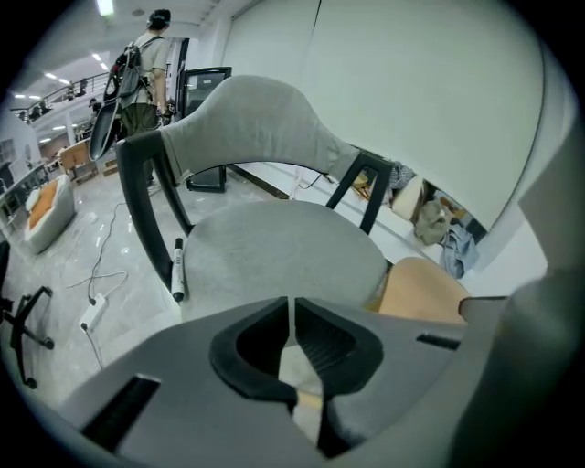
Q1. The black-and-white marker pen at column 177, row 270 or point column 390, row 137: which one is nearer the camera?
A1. black-and-white marker pen at column 177, row 270

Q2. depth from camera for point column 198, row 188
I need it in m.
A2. 1.156

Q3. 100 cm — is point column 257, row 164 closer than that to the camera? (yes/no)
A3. no

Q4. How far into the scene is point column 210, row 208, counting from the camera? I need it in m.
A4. 1.028

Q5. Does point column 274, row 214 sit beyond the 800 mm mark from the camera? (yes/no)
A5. no

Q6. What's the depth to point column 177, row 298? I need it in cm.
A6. 13.9

